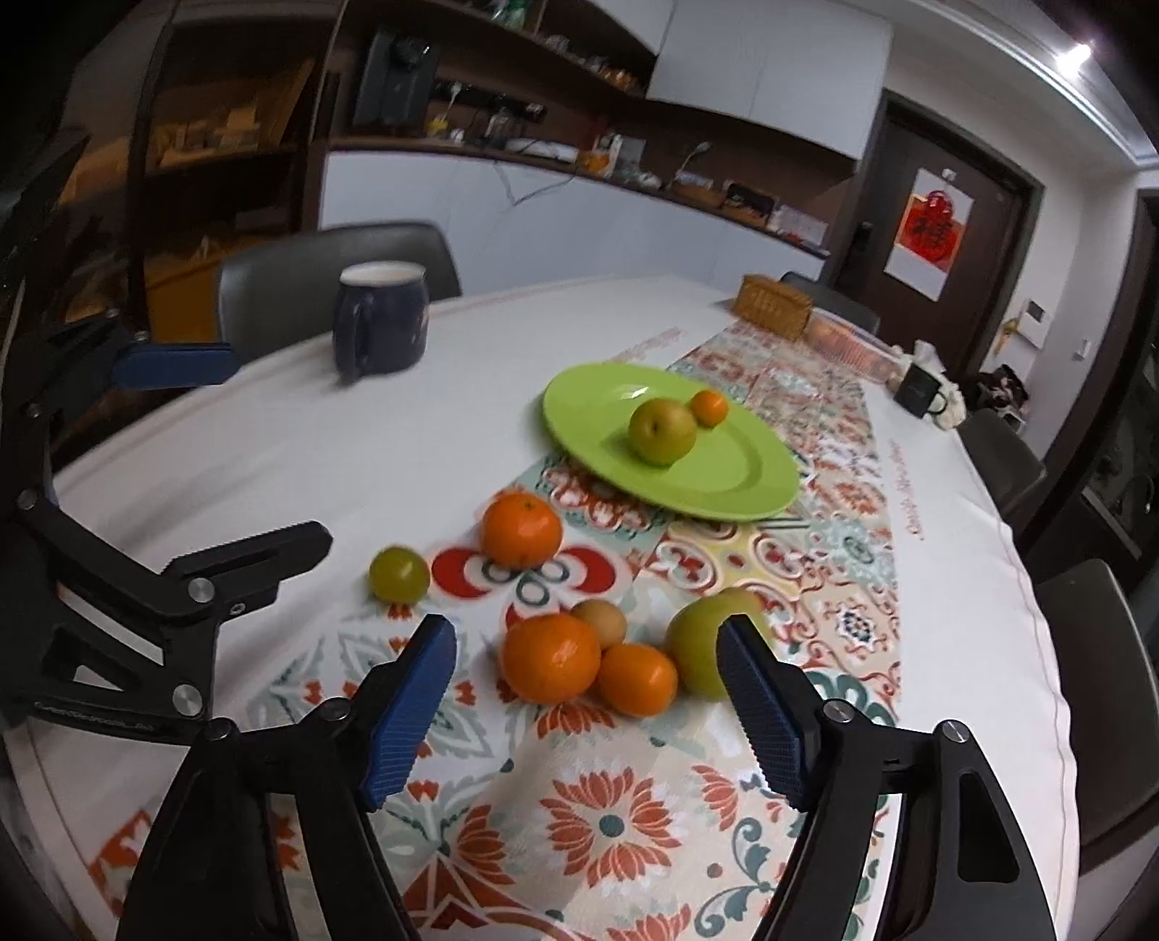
Which object would measure longer with a ruler, the black mug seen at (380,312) or the smooth green apple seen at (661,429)?
A: the smooth green apple B: the black mug
B
Which way, left or right, should the smooth green apple be dragged across the image to reach the black mug?
A: left B: right
A
Toward which side of the frame must the plate seen at (738,472) be moved to get to the black mug? Select left or right.
A: left B: right
A
